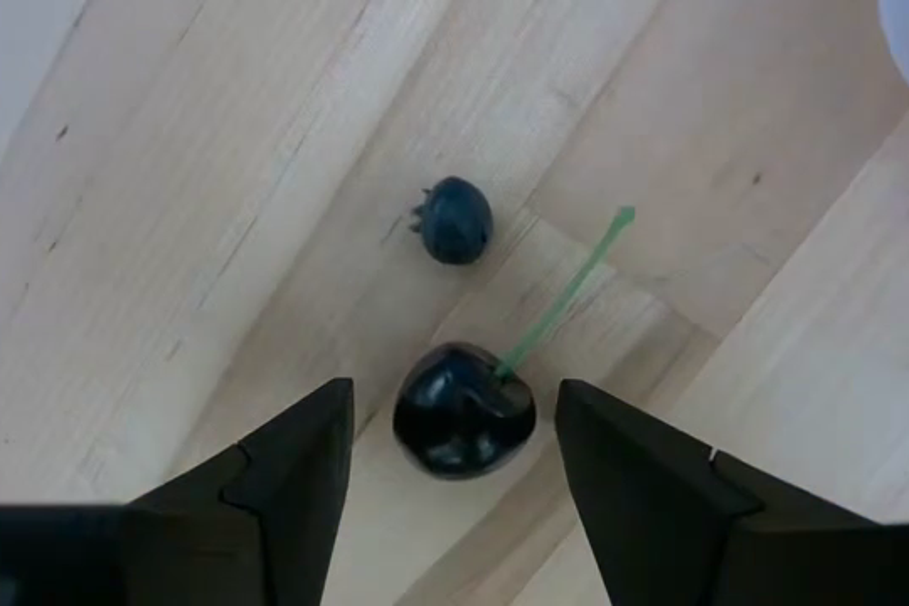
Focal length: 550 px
The width across the dark cherry at (x=463, y=411) works out to 25 mm.
The range from the camera to the dark cherry at (x=463, y=411) is 100 mm.
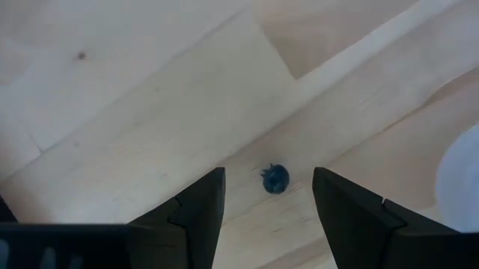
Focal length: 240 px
The width across the tiny dark blue berry at (x=275, y=175) works out to 14 mm.
The range from the camera to the tiny dark blue berry at (x=275, y=175) is 129 mm.
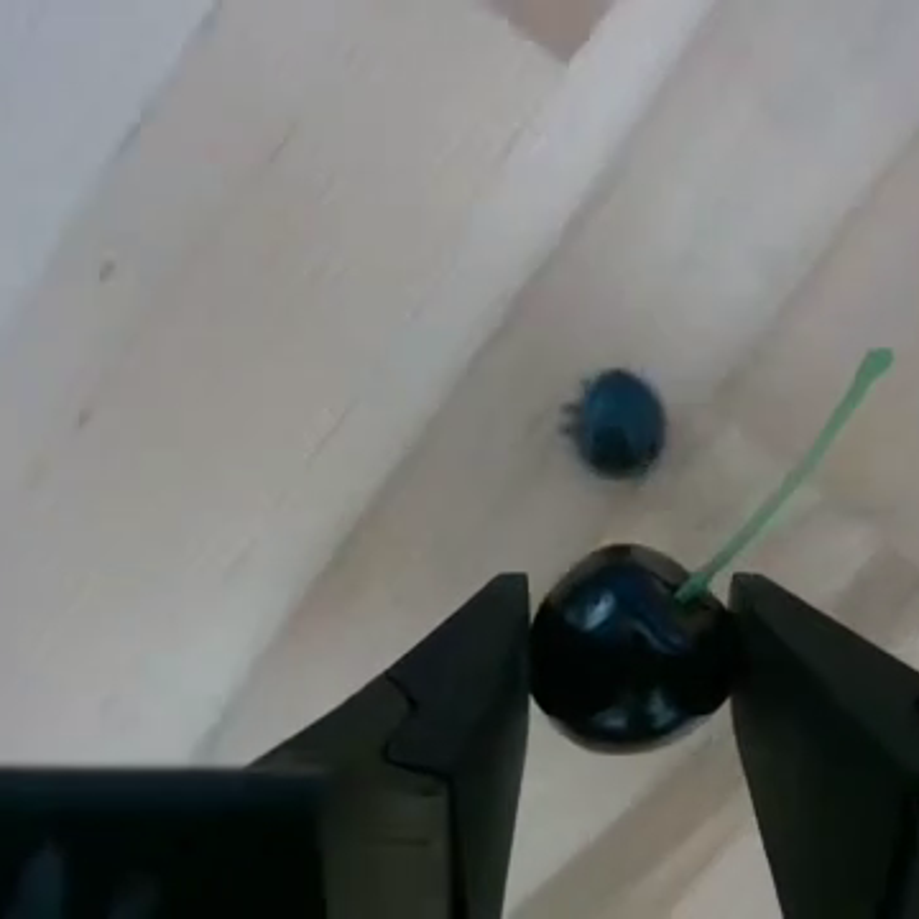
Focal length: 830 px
The range from the camera to the dark cherry at (x=631, y=649) is 99 mm.
